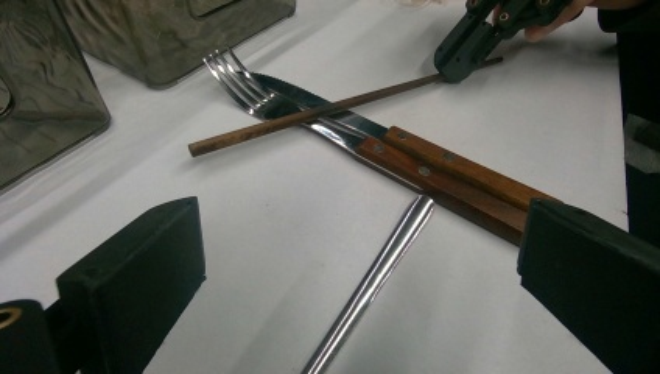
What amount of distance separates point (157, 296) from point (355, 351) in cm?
7.9

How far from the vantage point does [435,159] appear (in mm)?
175

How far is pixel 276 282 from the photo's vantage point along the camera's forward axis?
0.136m

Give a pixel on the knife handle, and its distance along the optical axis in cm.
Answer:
[467, 167], 17.4 cm

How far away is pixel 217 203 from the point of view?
0.514 feet

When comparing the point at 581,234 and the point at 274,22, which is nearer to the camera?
the point at 581,234

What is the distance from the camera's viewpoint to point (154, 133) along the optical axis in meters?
0.180

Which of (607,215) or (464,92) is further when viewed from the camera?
(464,92)

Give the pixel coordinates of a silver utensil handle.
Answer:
(374, 281)

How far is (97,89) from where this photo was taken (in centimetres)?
16.5

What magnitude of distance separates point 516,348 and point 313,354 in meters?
0.078

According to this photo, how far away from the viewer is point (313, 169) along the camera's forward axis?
17.7cm

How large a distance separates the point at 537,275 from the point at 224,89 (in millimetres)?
188

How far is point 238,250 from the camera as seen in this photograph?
0.469 ft

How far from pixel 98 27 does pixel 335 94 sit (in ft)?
0.461

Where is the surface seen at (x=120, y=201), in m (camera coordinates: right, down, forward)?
(-0.094, 0.007, 0.151)

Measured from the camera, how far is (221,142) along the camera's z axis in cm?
16.9

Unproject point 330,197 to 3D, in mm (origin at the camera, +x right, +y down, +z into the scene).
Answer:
(1, 6, 167)

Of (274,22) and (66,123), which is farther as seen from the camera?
(274,22)
